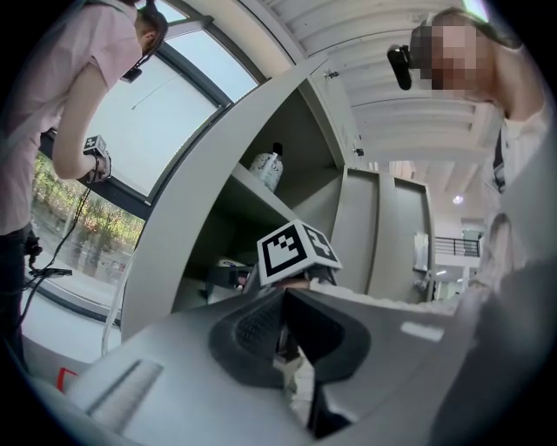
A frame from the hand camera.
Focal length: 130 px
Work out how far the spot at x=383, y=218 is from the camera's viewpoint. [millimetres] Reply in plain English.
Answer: From where the picture was taken, the spot at x=383, y=218 is about 250 millimetres away.
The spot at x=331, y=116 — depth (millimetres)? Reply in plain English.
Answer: The spot at x=331, y=116 sits 246 millimetres from the camera.
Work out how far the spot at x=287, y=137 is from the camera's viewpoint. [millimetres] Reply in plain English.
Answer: The camera is separated from the spot at x=287, y=137 by 296 millimetres.
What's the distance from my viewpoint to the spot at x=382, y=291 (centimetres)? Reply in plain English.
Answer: The spot at x=382, y=291 is at a depth of 20.4 centimetres.
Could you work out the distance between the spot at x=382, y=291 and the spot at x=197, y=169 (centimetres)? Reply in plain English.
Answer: distance from the spot at x=382, y=291 to the spot at x=197, y=169 is roughly 33.3 centimetres
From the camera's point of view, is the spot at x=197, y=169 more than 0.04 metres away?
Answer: Yes
